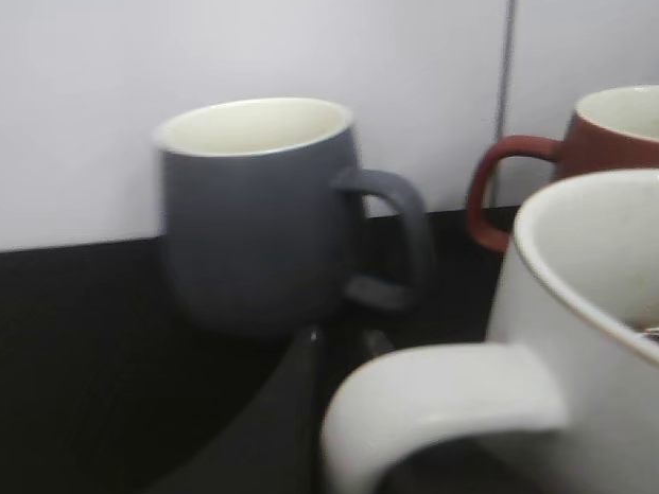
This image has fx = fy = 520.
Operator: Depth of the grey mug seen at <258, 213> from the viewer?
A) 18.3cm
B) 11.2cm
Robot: A
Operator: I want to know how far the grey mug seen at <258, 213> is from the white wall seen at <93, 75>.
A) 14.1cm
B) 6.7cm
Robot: A
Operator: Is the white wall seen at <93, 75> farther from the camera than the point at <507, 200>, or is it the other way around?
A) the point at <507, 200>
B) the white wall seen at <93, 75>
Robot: A
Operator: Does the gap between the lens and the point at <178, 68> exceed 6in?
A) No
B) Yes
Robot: B
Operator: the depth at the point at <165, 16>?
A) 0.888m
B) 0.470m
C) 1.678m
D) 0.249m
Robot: D
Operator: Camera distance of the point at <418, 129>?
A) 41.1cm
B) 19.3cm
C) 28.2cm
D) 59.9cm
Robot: C
